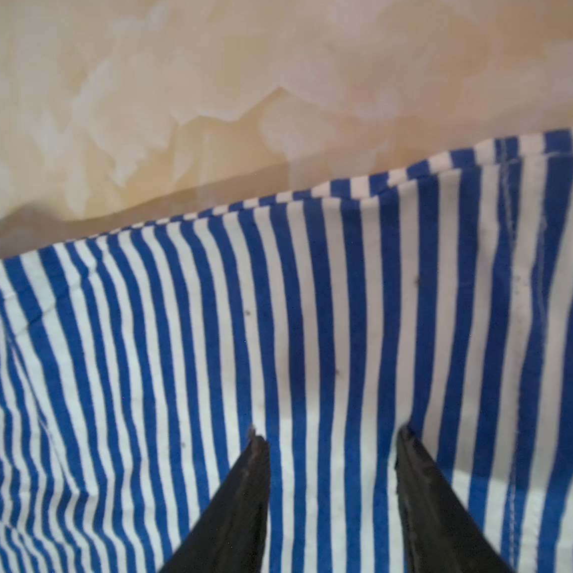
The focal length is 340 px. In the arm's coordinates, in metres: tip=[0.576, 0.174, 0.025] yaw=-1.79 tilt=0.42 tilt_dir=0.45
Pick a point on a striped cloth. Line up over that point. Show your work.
Striped cloth: pixel (228, 311)
Going straight down, the gripper lands at: (339, 447)
Gap right in the image ≈ -0.033 m
Gap up in the image ≈ 0.037 m
Image right, in the arm's axes = (cos(yaw), sin(yaw)) = (cos(-1.79), sin(-1.79)) = (-0.217, -0.976)
Image up, in the arm's axes = (-sin(yaw), cos(yaw)) = (0.976, -0.217)
Move = gap right · image right + gap up · image up = -0.033 · (-0.217, -0.976) + 0.037 · (0.976, -0.217) = (0.043, 0.024) m
Target = tip + move = (0.576, 0.174) + (0.043, 0.024) = (0.619, 0.198) m
Length of the move = √(0.043² + 0.024²) = 0.049 m
Lined up to begin with (within 0.02 m)? 0.049 ≥ 0.02, so no
